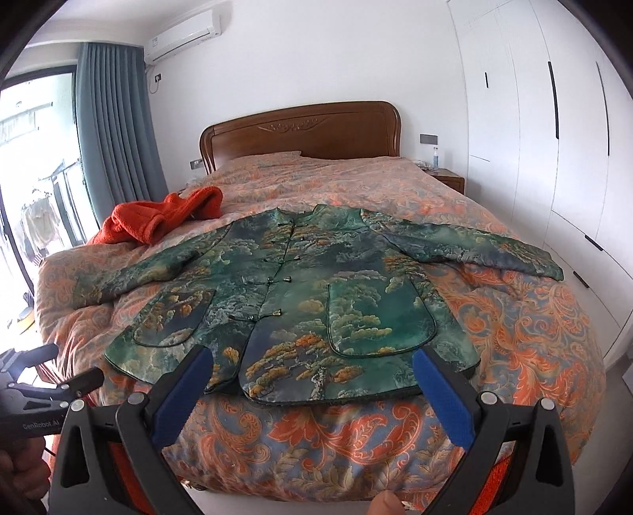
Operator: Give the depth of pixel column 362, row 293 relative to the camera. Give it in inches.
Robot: 13 in
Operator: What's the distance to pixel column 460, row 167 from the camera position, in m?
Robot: 1.78 m
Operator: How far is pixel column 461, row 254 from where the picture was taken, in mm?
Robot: 392 mm
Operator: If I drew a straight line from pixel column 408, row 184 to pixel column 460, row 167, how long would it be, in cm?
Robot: 143 cm
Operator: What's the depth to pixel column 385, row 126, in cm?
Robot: 164 cm
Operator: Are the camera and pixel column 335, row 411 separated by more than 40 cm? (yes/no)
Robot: no
